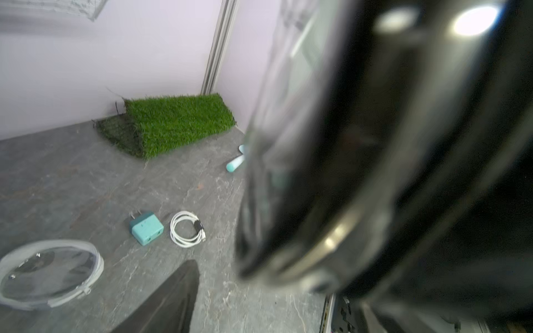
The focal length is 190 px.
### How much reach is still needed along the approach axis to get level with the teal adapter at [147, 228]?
0.198 meters.

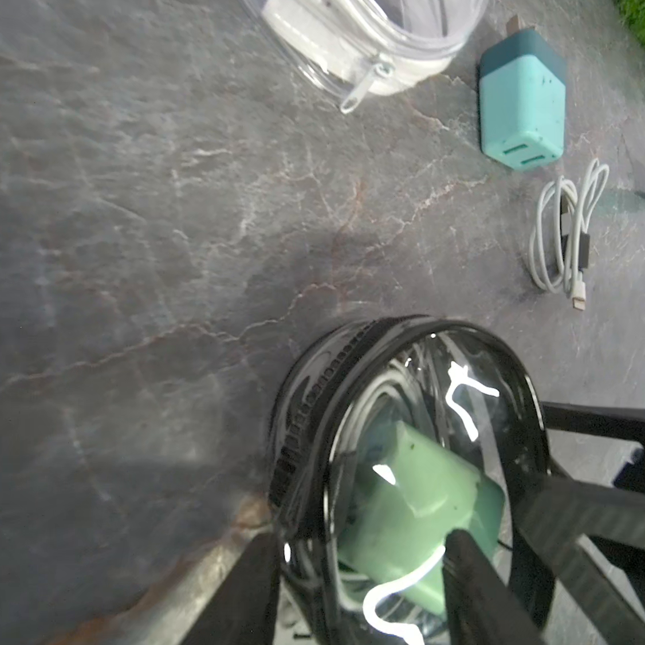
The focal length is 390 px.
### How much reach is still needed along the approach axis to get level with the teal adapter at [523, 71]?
0.138 meters.

